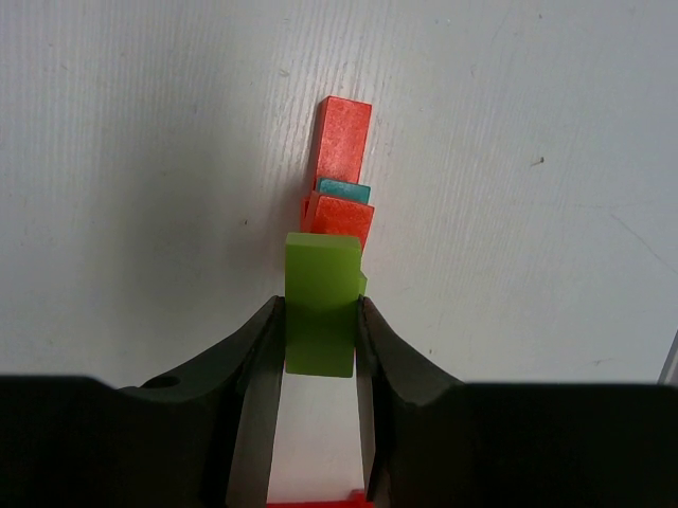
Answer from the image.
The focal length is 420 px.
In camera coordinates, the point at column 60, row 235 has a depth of 0.236 metres.
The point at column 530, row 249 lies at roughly 0.293 metres from the camera.
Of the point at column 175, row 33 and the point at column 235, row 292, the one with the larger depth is the point at column 235, row 292.
